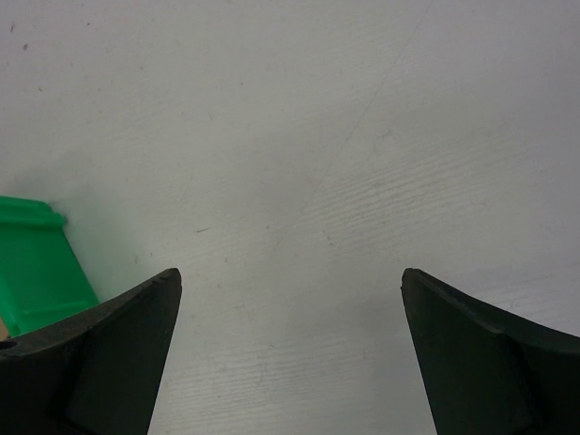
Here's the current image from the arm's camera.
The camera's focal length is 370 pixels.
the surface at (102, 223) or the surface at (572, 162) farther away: surface at (102, 223)
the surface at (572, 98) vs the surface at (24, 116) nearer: surface at (572, 98)
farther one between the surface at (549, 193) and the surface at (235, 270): surface at (235, 270)
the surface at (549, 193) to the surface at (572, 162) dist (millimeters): 21
